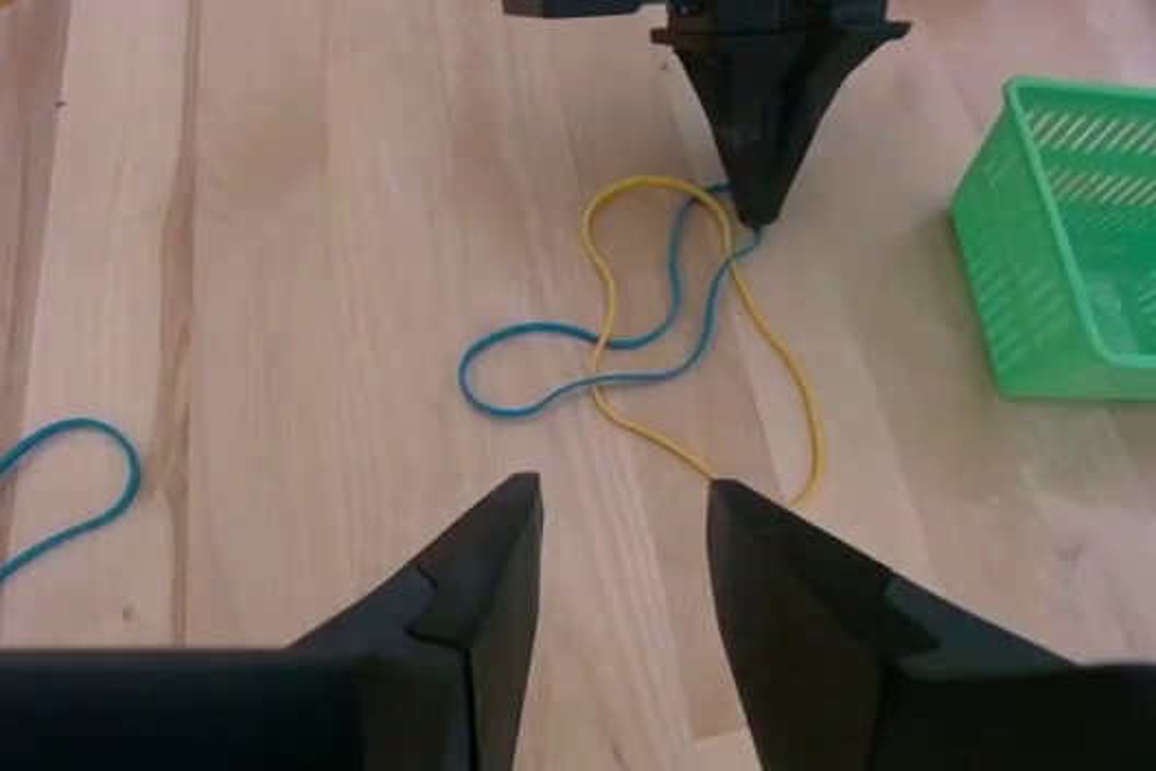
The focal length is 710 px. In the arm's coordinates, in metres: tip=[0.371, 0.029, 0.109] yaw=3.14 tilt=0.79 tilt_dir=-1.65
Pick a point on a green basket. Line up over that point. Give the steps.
Green basket: pixel (1108, 200)
Going straight down, the gripper lands at: (566, 599)
Offset right in the image ≈ 0.229 m
Offset up in the image ≈ 0.164 m
Image right, in the arm's axes = (cos(yaw), sin(yaw)) = (cos(3.14), sin(3.14)) = (-1.000, 0.002)
Image up, in the arm's axes = (-sin(yaw), cos(yaw)) = (-0.002, -1.000)
Move = offset right × image right + offset up × image up = 0.229 × (-1.000, 0.002) + 0.164 × (-0.002, -1.000) = (-0.229, -0.164) m
Goal = tip + move = (0.371, 0.029) + (-0.229, -0.164) = (0.142, -0.135) m
Distance to move = √((-0.229)² + (-0.164)²) = 0.282 m
Lined up before the move (within 0.02 m)? 0.282 ≥ 0.02, so no
